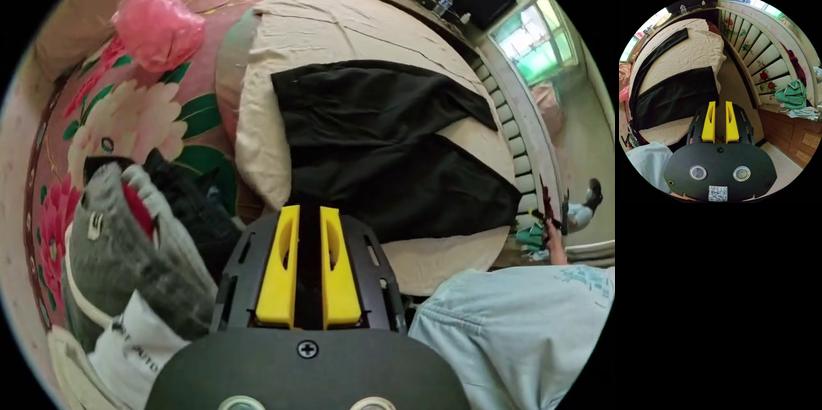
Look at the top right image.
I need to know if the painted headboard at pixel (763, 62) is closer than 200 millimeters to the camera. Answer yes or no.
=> No
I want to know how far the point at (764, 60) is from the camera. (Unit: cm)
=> Around 40.2 centimeters.
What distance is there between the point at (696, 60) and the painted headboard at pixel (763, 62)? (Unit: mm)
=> Straight line: 578 millimeters.
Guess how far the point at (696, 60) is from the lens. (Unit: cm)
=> The camera is 23.1 centimeters from the point at (696, 60).
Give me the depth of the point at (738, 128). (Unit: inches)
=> It's roughly 2.7 inches from the lens.
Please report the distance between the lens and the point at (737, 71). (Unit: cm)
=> That's 107.5 centimeters.
